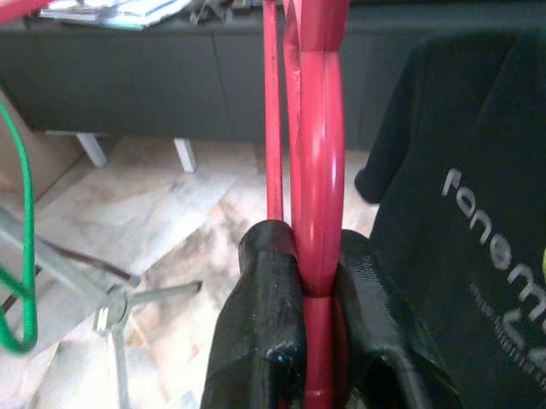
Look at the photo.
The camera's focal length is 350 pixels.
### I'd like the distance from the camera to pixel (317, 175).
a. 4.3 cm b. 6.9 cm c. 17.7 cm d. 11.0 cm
b. 6.9 cm

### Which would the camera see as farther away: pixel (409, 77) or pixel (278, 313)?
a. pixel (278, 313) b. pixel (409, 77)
b. pixel (409, 77)

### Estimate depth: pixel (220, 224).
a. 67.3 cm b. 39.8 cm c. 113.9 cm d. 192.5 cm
c. 113.9 cm

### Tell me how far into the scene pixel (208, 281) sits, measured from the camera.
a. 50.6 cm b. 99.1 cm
b. 99.1 cm

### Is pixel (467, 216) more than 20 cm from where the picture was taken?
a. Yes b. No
a. Yes

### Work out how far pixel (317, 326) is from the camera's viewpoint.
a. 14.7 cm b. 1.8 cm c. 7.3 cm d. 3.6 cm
c. 7.3 cm

